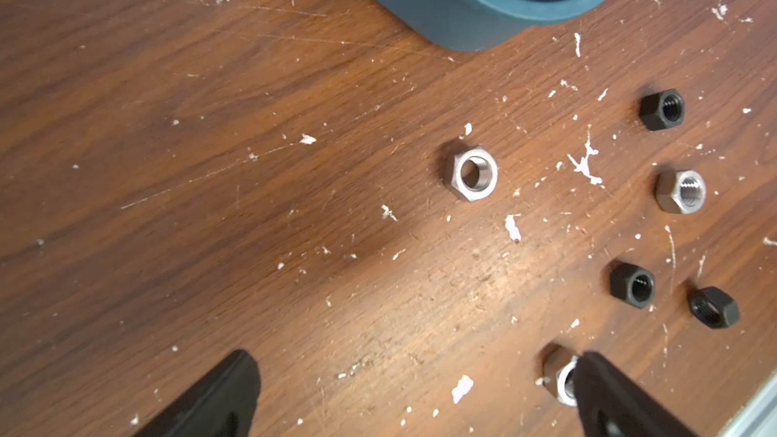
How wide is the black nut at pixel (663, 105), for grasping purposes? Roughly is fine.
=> 1 inch
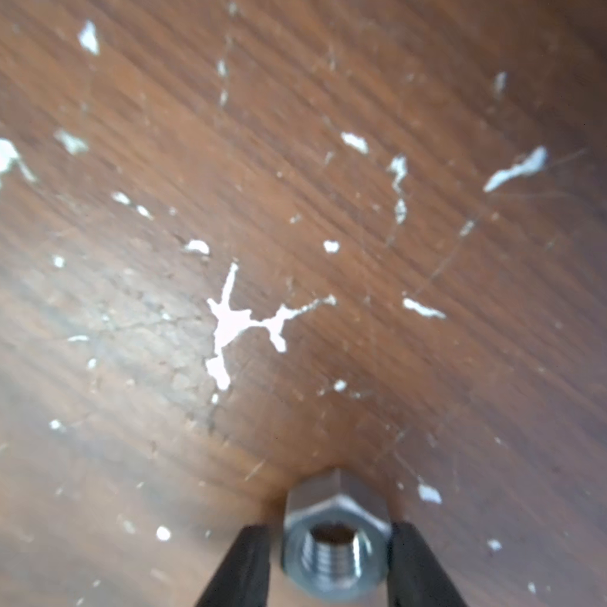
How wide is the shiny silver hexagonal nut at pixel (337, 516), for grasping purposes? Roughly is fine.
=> 1 inch
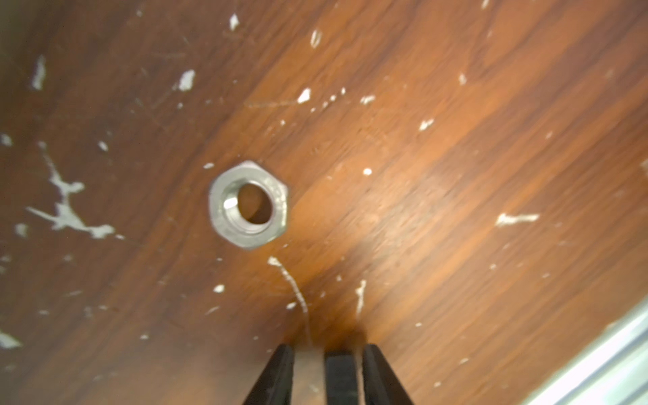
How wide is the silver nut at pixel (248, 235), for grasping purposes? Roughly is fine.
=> 1 inch
